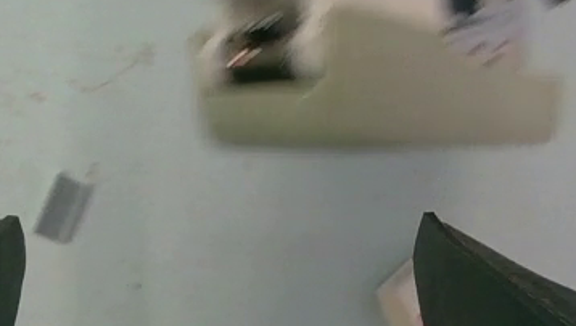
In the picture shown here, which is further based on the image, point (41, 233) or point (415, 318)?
point (415, 318)

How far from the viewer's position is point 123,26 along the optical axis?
297 mm

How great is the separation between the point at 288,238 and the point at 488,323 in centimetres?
23.0

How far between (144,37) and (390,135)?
219 millimetres

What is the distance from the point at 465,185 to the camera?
0.416 metres

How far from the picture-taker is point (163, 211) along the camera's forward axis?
0.303 metres

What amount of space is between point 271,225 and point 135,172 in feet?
0.242

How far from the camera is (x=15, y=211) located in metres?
0.266

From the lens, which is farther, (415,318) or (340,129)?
(415,318)

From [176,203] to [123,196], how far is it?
0.025 meters

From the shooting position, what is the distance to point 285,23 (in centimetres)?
10.0

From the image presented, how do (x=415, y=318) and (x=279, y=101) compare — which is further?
(x=415, y=318)

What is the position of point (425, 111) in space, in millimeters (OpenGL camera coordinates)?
(21, 8, -109)

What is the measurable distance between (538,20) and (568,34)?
3.2 cm

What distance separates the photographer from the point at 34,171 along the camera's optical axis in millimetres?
271

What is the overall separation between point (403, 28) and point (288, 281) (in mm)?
250

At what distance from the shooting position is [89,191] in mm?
284

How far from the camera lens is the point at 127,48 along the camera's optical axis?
0.298 m

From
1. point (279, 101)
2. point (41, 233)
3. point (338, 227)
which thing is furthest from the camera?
point (338, 227)

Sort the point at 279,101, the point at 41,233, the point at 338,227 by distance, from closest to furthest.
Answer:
the point at 279,101 → the point at 41,233 → the point at 338,227

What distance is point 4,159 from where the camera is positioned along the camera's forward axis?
26.4cm

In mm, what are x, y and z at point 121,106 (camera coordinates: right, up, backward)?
(-72, 24, -294)

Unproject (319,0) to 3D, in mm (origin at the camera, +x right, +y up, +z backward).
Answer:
(4, 22, -94)
